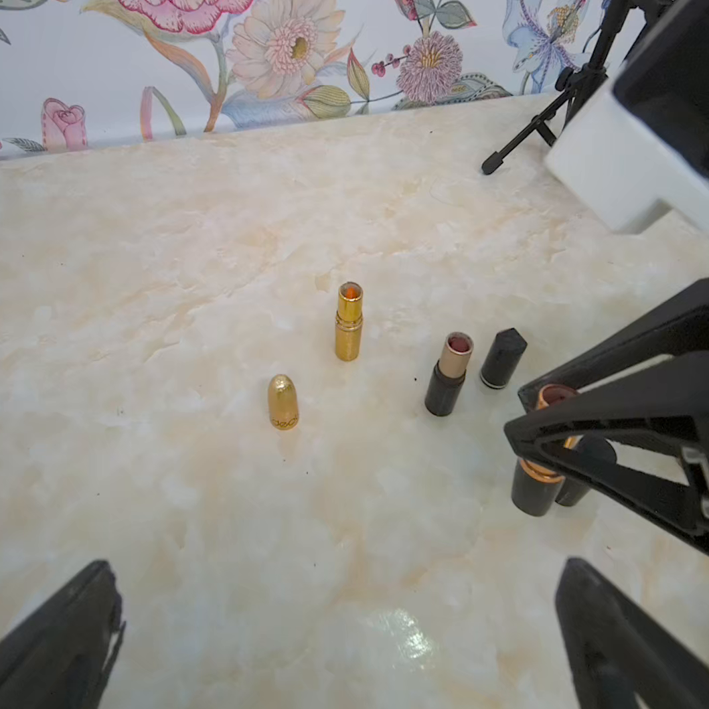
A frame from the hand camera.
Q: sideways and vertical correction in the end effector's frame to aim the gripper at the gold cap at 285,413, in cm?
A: Left 3.4 centimetres, then down 8.2 centimetres
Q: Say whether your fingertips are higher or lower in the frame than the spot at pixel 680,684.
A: Higher
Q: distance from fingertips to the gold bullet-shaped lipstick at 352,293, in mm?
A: 211 millimetres
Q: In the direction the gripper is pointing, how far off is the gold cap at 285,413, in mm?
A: 167 millimetres
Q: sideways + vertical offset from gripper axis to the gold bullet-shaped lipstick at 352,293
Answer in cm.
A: Right 0.8 centimetres, then down 2.4 centimetres
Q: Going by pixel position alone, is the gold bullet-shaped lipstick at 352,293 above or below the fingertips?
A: Above
